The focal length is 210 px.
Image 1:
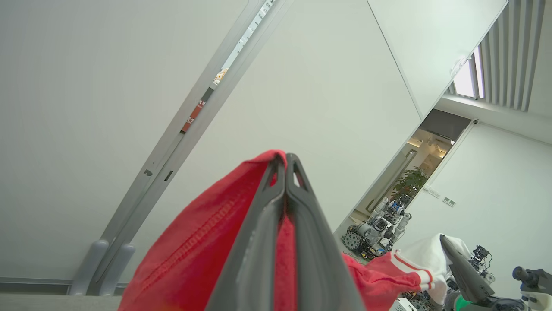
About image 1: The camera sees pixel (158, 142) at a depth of 53 cm.
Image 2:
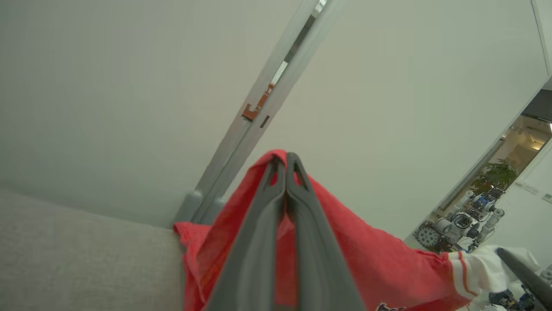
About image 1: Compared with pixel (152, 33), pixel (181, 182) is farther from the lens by 17 cm.
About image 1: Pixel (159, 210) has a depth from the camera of 60 cm.
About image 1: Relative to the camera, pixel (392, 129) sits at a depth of 103 cm.
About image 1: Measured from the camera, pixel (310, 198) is 8 cm away.
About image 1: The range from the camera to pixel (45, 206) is 46 cm.
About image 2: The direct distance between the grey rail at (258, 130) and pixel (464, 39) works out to 66 cm.
